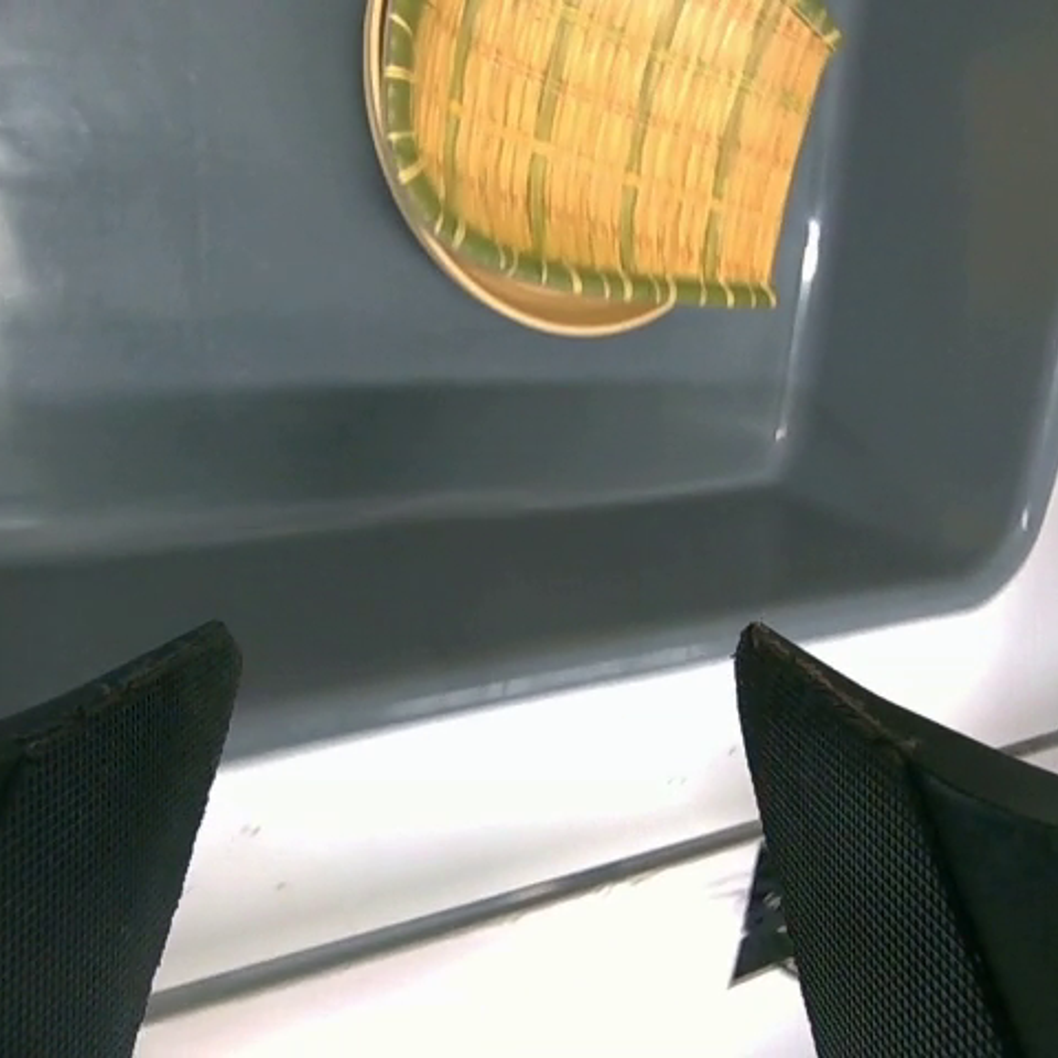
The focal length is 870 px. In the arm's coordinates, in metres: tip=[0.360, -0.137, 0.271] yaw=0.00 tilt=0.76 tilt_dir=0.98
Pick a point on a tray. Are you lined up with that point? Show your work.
Tray: pixel (616, 133)
Spot straight below the gripper: (223, 432)
Error right in the image ~ 0.168 m
Error up in the image ~ 0.124 m
Image right, in the arm's axes = (cos(yaw), sin(yaw)) = (cos(0.00), sin(0.00)) = (1.000, 0.000)
Image up, in the arm's axes = (-sin(yaw), cos(yaw)) = (0.000, 1.000)
Move = error right * image right + error up * image up = 0.168 * (1.000, 0.000) + 0.124 * (0.000, 1.000) = (0.168, 0.124) m
Target = tip + move = (0.360, -0.137) + (0.168, 0.124) = (0.528, -0.013) m
Length of the move = sqrt(0.168**2 + 0.124**2) = 0.209 m
Lined up (within 0.02 m)? 0.209 >= 0.02, so no
